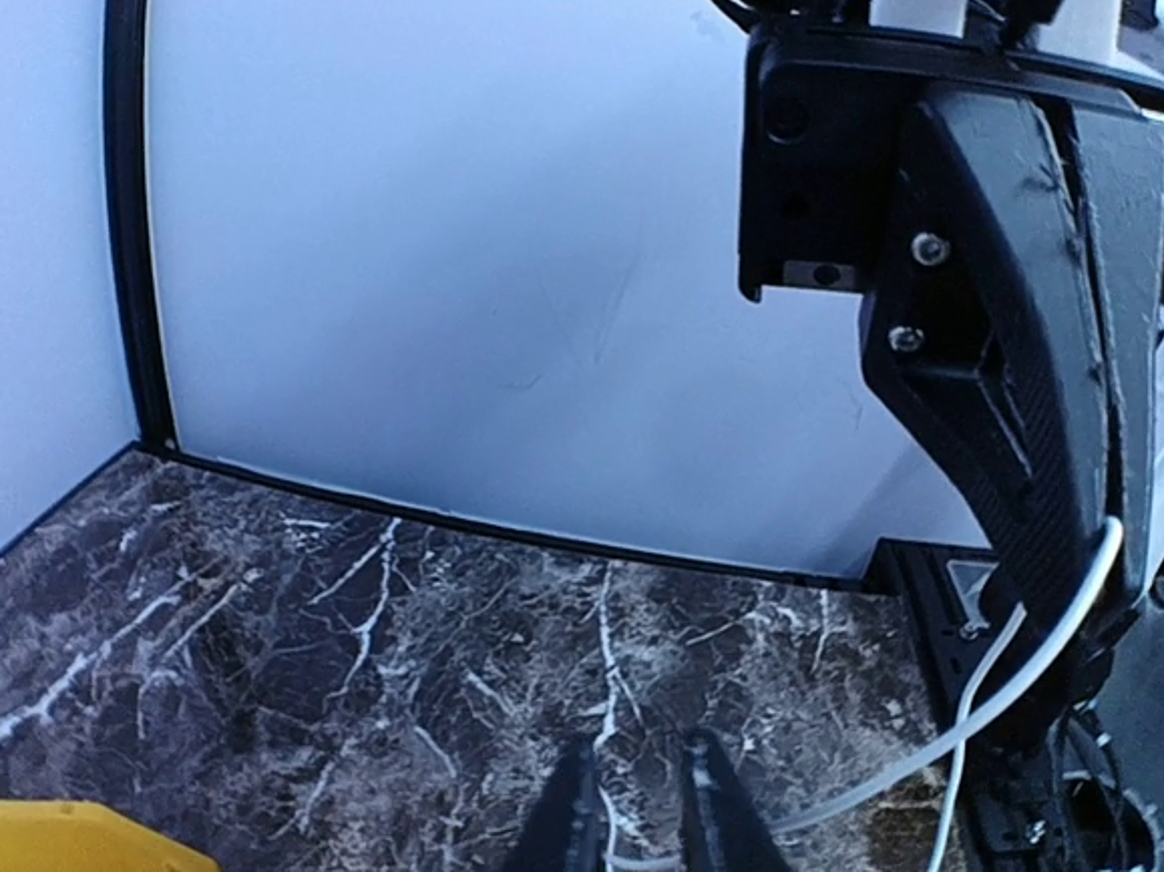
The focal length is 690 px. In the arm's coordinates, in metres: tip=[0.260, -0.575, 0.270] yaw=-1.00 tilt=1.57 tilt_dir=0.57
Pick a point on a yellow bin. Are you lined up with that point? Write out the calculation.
Yellow bin: at (109, 842)
Where the gripper would land if it went straight down: below the image
Offset right in the image ≈ -0.206 m
Offset up in the image ≈ 0.033 m
Image right, in the arm's axes = (cos(yaw), sin(yaw)) = (cos(-1.00), sin(-1.00)) = (0.540, -0.841)
Image up, in the arm's axes = (-sin(yaw), cos(yaw)) = (0.841, 0.540)
Move = offset right × image right + offset up × image up = -0.206 × (0.540, -0.841) + 0.033 × (0.841, 0.540) = (-0.083, 0.191) m
New position = tip + move = (0.260, -0.575) + (-0.083, 0.191) = (0.177, -0.384) m
Distance to move = √((-0.083)² + 0.191²) = 0.208 m
Lined up (within 0.02 m)? 0.208 ≥ 0.02, so no
